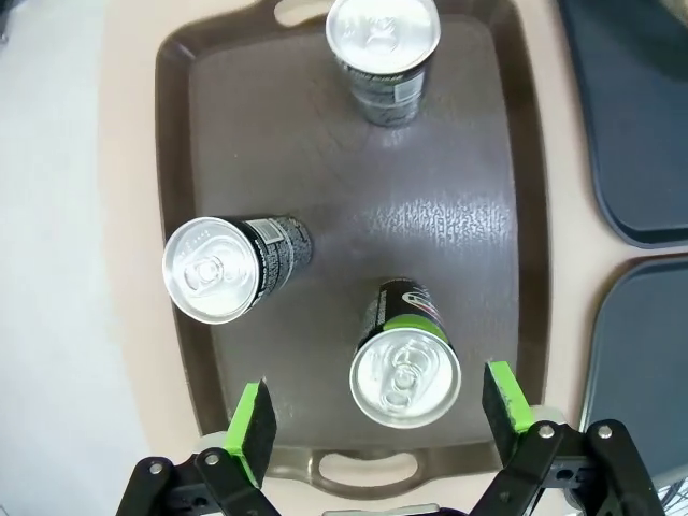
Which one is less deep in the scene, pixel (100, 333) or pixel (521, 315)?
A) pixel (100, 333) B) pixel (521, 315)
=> B) pixel (521, 315)
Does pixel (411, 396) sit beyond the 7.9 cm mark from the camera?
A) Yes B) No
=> A) Yes
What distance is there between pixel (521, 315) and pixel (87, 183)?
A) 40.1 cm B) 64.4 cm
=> A) 40.1 cm
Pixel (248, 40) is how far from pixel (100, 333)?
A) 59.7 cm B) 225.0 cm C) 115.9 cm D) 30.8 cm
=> D) 30.8 cm
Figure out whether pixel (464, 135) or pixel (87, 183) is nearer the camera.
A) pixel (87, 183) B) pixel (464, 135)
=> B) pixel (464, 135)
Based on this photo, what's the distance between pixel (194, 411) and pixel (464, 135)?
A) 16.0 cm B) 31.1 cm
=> B) 31.1 cm
